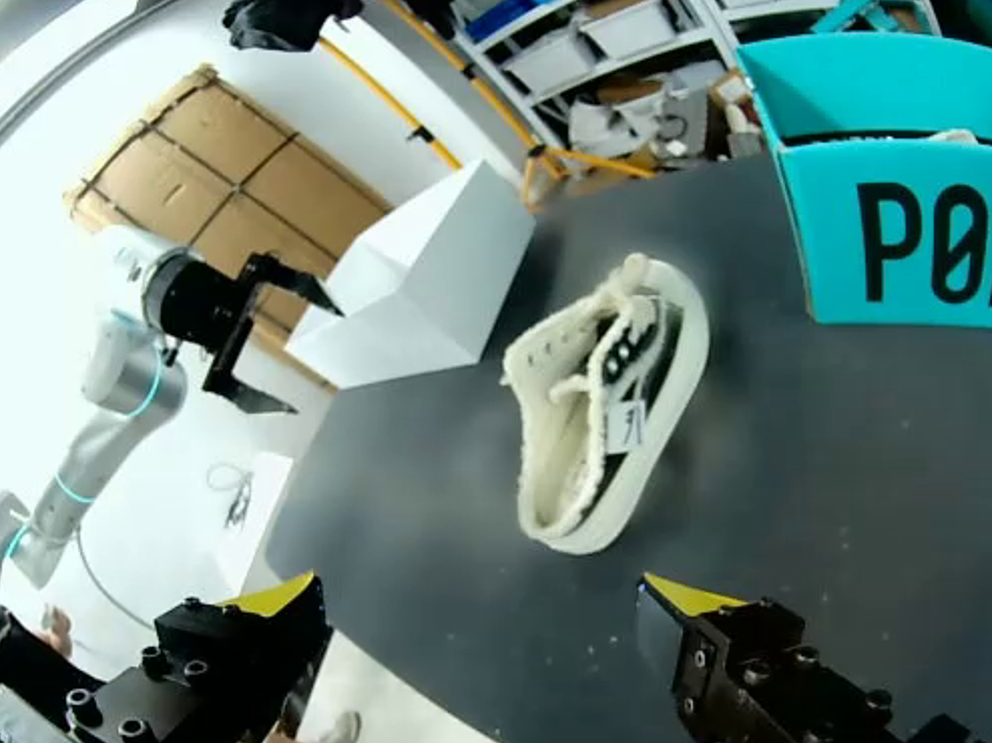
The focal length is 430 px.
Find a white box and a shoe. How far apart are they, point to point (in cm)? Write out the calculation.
White box: pixel (420, 288), depth ≈ 46.1 cm
Shoe: pixel (603, 378), depth ≈ 26.4 cm
Gap in the image plane ≈ 19.7 cm
Depth gap = 46.1 - 26.4 = 19.7 cm
Total distance = √(gap in the image plane² + depth gap²) = √(19.7² + 19.7²) = 27.9 cm
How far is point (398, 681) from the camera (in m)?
1.28
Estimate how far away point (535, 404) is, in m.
0.32
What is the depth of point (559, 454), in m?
0.32
